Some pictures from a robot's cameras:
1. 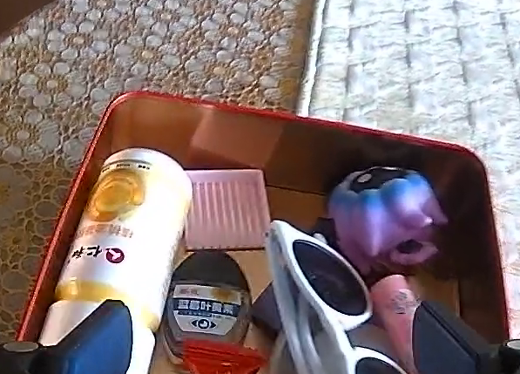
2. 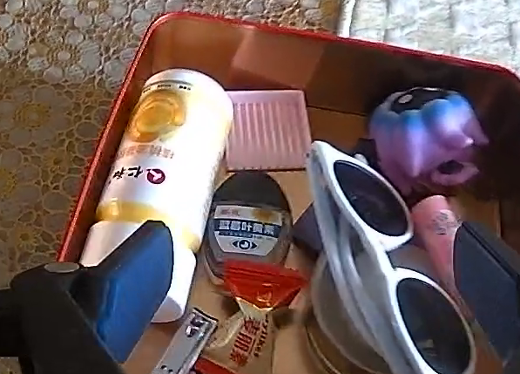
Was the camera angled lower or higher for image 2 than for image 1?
lower

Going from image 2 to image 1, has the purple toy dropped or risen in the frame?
dropped

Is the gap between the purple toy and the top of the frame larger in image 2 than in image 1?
no

